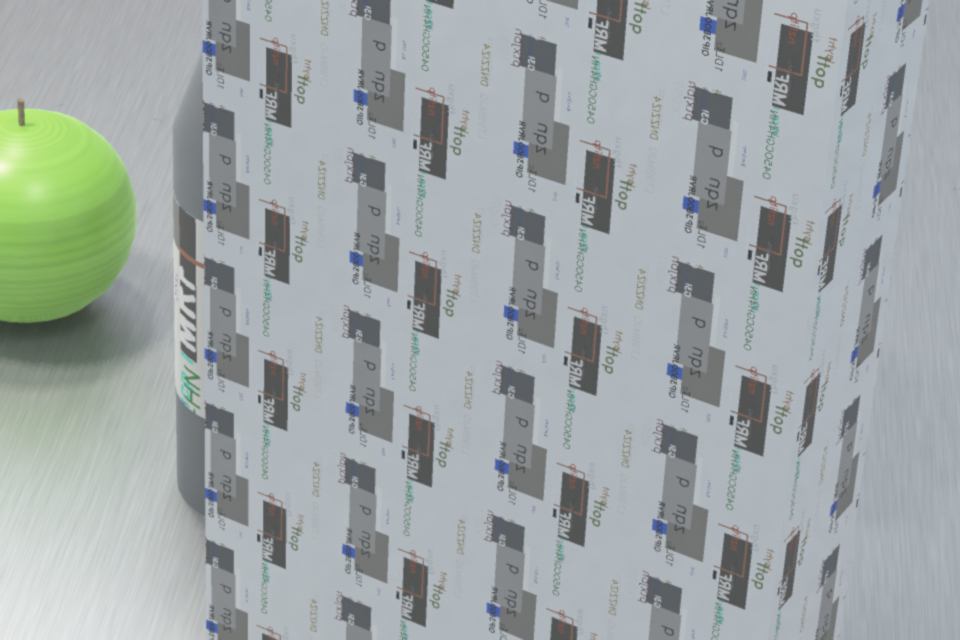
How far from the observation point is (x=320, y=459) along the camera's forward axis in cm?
83.8

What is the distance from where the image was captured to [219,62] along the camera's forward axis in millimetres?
791

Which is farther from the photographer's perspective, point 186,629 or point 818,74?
point 186,629

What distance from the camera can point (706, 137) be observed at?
0.715 m

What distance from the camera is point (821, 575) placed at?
2.627 ft

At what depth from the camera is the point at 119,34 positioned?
4.188 ft

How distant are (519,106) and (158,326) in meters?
0.353

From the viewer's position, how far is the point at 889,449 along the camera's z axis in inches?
40.00

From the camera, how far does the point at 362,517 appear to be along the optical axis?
84.0 cm

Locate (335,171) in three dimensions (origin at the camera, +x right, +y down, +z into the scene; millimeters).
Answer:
(-40, -41, 786)

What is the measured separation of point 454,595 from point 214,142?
0.151 metres

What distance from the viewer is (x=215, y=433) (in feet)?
2.814

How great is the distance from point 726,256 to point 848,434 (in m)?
0.082

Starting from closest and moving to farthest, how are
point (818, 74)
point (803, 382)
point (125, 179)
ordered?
point (818, 74) → point (803, 382) → point (125, 179)

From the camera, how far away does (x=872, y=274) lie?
29.79 inches

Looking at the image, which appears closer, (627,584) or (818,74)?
(818,74)

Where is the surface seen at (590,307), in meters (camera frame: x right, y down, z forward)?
(0.030, -0.003, 0.759)

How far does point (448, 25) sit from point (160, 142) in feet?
1.525

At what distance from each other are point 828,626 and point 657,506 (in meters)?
0.079

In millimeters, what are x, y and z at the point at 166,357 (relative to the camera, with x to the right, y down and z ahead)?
(-116, 14, 1046)

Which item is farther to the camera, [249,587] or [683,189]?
[249,587]

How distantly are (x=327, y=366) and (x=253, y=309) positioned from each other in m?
0.028

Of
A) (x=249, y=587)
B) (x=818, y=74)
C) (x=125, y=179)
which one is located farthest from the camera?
(x=125, y=179)
